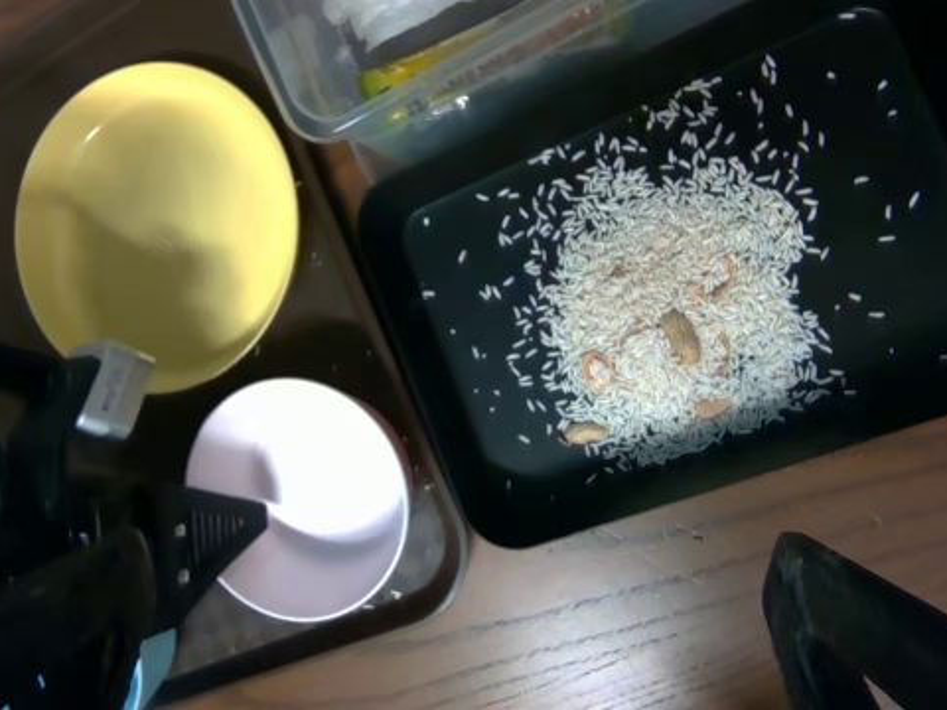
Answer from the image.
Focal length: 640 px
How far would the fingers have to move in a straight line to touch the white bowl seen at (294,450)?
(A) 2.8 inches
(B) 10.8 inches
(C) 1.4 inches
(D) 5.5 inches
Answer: (B)
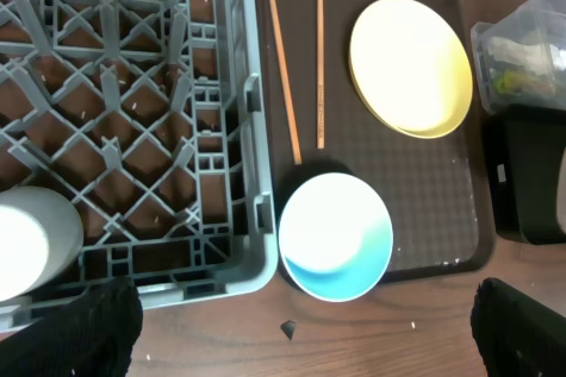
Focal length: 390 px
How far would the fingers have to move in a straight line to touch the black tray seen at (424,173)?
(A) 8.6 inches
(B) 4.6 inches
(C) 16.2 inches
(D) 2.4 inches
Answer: (C)
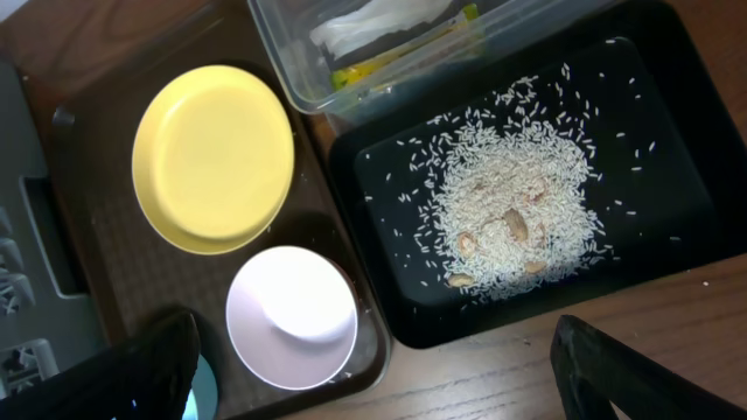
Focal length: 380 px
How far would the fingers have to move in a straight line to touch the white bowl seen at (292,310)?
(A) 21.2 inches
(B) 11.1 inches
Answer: (B)
